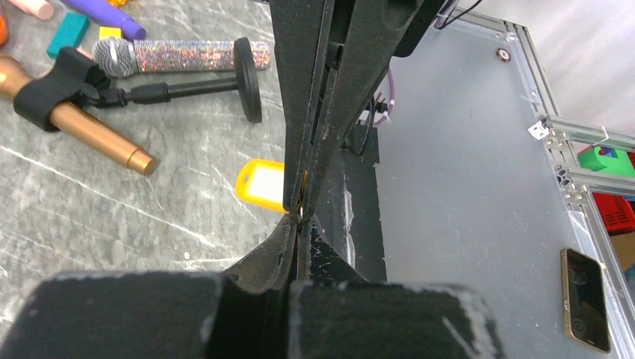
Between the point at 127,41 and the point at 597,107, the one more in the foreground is the point at 127,41.
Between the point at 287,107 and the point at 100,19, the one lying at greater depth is the point at 100,19.
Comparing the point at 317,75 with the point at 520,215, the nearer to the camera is the point at 317,75.
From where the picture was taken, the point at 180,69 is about 0.454 m away.
